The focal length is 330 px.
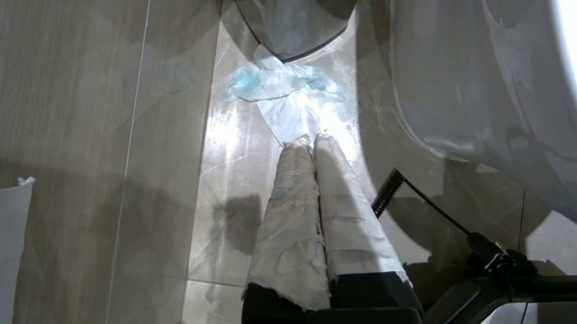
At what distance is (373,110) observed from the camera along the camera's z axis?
0.67 m

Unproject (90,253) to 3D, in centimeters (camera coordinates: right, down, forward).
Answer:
(-17.7, 8.2, 29.1)

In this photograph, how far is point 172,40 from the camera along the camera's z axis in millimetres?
426

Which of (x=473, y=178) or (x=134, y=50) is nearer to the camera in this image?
(x=134, y=50)

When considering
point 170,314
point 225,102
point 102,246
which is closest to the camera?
point 102,246

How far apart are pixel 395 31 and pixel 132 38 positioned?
51.6cm

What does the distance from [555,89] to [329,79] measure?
46.4 centimetres

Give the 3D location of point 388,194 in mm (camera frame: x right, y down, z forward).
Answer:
(201, 65, 660)

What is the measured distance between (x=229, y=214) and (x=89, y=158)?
36.1cm

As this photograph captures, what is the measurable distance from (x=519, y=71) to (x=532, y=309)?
0.30 m

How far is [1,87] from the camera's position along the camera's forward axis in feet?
0.59

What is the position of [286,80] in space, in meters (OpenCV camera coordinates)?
(-0.001, -0.156, 0.634)

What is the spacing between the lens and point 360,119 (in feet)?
2.18

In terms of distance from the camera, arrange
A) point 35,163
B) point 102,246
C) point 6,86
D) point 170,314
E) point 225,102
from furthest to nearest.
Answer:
point 225,102
point 170,314
point 102,246
point 35,163
point 6,86

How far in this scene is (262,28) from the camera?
609mm

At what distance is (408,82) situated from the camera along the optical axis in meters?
0.61

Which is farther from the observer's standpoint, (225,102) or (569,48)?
(225,102)

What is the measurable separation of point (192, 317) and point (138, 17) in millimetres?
534

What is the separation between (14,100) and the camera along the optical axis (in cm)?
19.0

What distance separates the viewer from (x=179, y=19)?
0.44 meters

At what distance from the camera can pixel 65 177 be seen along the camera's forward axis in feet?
0.80

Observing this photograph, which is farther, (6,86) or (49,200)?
(49,200)

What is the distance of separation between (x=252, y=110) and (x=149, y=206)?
0.966 feet
